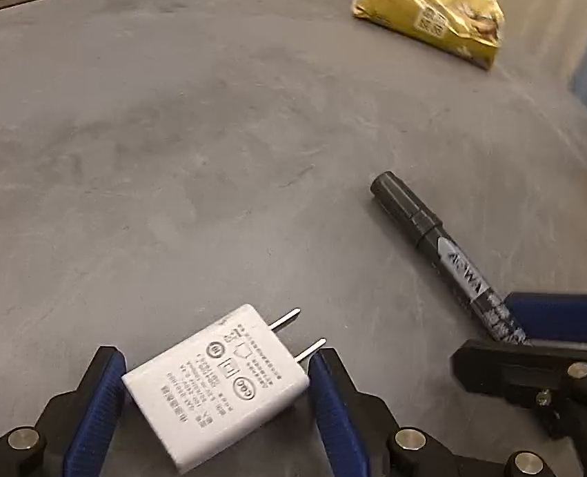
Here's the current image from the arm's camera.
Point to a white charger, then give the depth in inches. column 216, row 390, 4.1 in
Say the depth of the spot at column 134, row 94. About 8.1 in.
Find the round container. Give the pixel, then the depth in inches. No round container in view.
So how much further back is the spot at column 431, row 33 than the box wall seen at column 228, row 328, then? Not in frame.
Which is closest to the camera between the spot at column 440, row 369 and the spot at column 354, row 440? The spot at column 354, row 440.
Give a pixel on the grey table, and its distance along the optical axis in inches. column 78, row 138, 7.0 in
